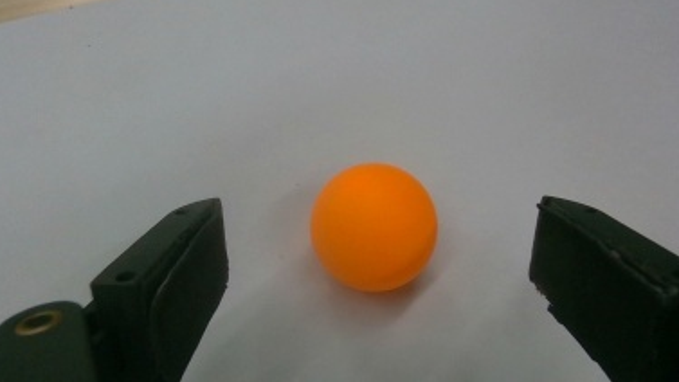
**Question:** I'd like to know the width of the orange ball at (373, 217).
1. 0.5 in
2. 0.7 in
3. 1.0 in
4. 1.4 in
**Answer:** 4.

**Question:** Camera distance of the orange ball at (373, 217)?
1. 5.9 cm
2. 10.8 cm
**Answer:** 2.

